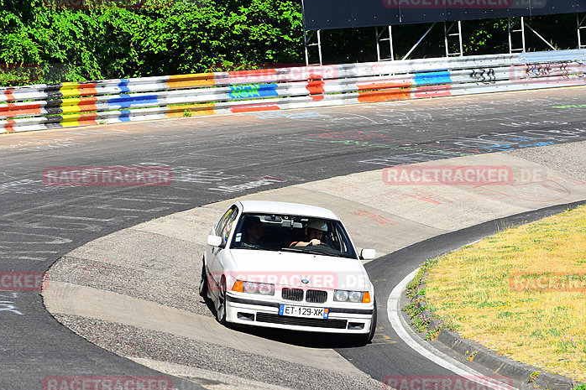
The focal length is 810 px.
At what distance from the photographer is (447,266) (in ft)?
45.3

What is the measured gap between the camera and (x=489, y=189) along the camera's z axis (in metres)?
20.8

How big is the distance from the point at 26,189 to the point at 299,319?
33.9 feet

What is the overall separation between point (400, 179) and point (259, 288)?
11.7 metres

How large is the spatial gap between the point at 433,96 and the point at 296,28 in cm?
985

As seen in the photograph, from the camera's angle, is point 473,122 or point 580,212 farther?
point 473,122

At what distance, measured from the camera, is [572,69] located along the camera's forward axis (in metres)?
35.0

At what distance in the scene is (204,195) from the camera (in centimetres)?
1821

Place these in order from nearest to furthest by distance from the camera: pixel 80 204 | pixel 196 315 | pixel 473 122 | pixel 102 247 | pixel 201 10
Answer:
pixel 196 315 → pixel 102 247 → pixel 80 204 → pixel 473 122 → pixel 201 10

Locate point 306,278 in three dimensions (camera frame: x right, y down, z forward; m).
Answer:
(0.16, 0.99, 9.63)

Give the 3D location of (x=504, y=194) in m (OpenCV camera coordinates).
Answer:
(5.38, -0.02, 20.65)

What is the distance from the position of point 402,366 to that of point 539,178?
46.2ft

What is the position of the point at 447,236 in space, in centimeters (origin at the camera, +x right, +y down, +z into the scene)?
(327, 89, 1716)

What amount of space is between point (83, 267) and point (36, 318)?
3.14 metres

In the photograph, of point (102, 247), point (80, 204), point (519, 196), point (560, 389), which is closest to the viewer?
point (560, 389)

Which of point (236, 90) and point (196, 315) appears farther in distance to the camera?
point (236, 90)

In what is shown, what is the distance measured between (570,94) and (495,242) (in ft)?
64.8

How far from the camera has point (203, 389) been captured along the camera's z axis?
697cm

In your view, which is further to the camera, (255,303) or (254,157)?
(254,157)

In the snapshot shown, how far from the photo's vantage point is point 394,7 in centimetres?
3415

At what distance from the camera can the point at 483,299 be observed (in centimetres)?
1151

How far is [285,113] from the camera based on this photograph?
96.2ft

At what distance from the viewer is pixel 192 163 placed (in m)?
21.2
